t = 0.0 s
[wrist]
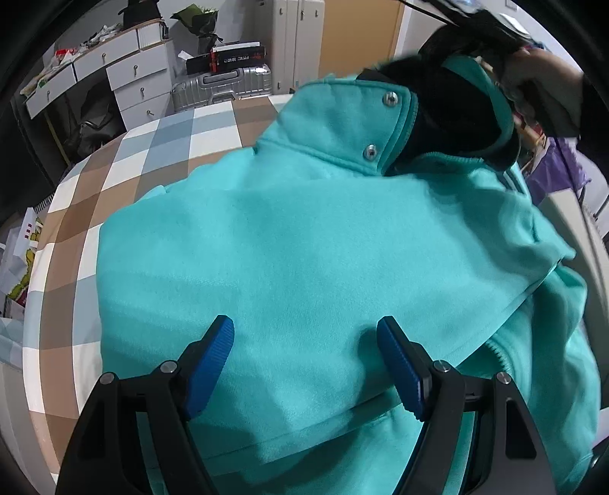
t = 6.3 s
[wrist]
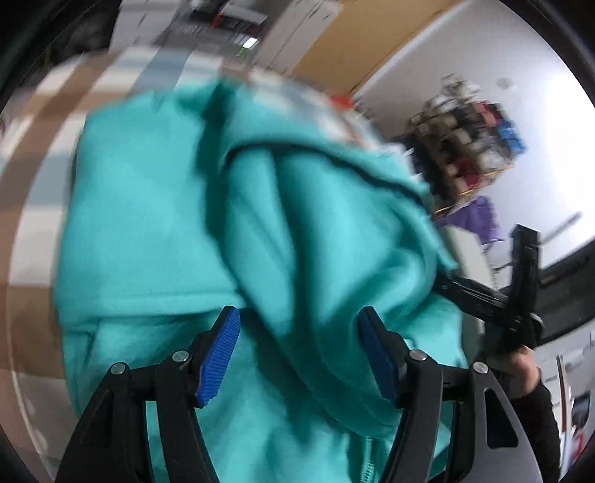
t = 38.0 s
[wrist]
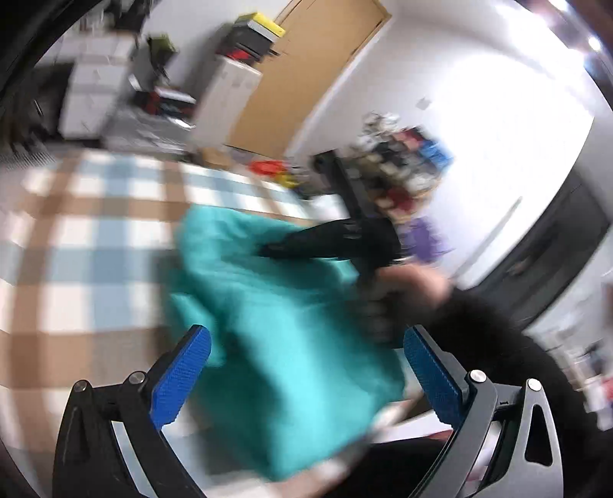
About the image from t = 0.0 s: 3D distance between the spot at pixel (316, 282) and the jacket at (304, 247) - 21mm.
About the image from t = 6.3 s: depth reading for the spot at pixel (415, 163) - 1244mm.
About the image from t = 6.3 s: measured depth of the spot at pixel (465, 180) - 1034mm.
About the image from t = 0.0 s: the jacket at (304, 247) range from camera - 133mm.
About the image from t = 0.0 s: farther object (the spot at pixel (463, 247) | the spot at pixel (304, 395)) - The spot at pixel (463, 247).
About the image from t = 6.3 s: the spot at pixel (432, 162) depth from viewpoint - 1155mm.
